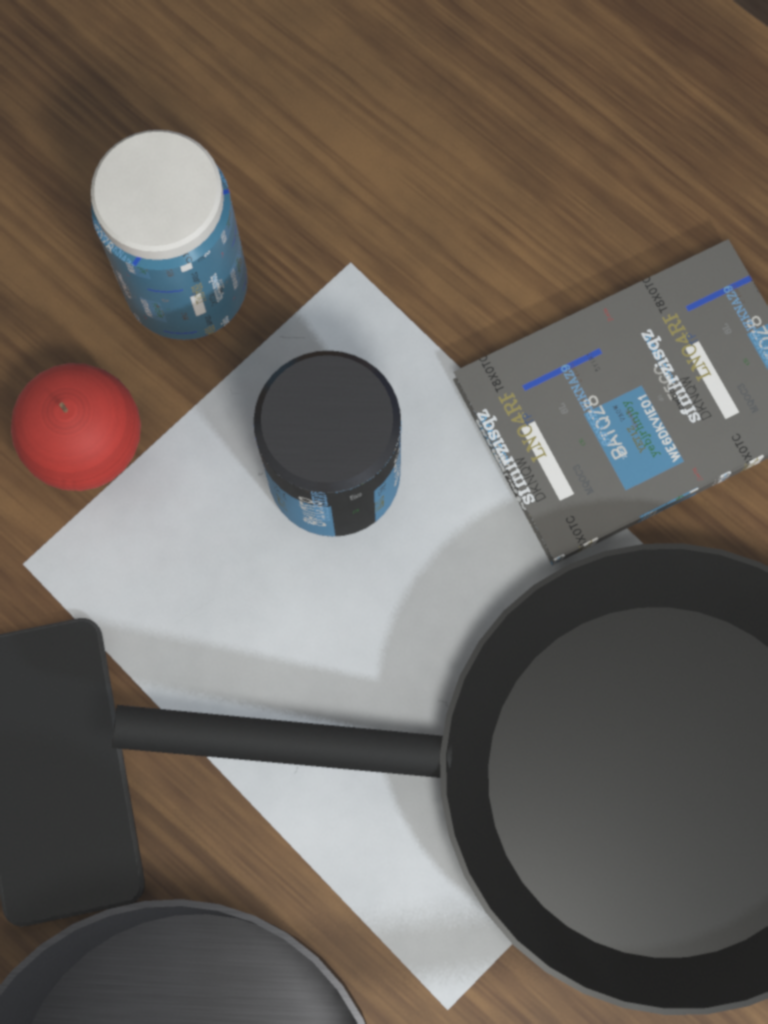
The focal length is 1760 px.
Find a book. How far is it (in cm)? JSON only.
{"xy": [629, 401], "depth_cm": 97.6}
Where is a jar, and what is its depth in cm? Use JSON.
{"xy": [170, 233], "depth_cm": 87.2}
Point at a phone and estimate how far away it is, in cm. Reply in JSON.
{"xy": [62, 779], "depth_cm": 93.6}
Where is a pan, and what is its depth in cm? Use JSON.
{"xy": [589, 773], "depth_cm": 94.0}
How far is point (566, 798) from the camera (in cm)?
93.7
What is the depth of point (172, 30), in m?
1.05
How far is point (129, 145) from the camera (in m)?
0.88
